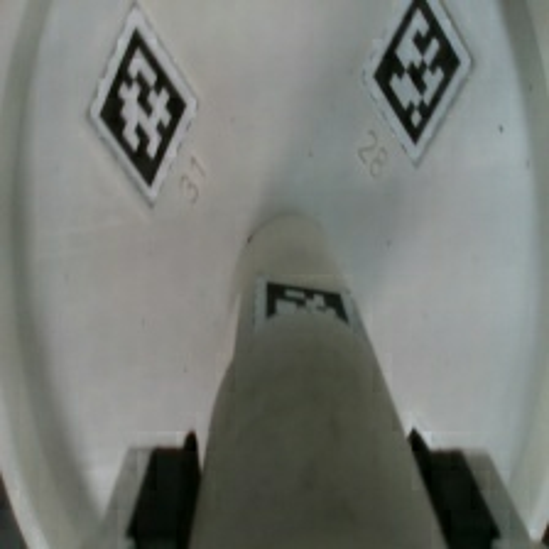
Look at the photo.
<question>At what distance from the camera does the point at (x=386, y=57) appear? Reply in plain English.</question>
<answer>The camera's distance to the point at (x=386, y=57) comes out to 4.9 inches.</answer>
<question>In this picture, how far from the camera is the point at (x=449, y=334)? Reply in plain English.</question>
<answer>The depth at the point at (x=449, y=334) is 5.5 inches.</answer>
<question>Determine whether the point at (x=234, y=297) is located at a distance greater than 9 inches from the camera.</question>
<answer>No</answer>
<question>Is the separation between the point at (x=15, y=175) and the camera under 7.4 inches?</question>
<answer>Yes</answer>
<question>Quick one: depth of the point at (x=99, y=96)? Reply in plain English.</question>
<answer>By my estimate, the point at (x=99, y=96) is 5.0 inches from the camera.</answer>
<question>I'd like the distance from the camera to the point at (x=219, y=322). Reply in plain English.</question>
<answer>The distance between the lens and the point at (x=219, y=322) is 5.5 inches.</answer>
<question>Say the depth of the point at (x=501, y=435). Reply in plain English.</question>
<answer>Measured from the camera, the point at (x=501, y=435) is 5.8 inches away.</answer>
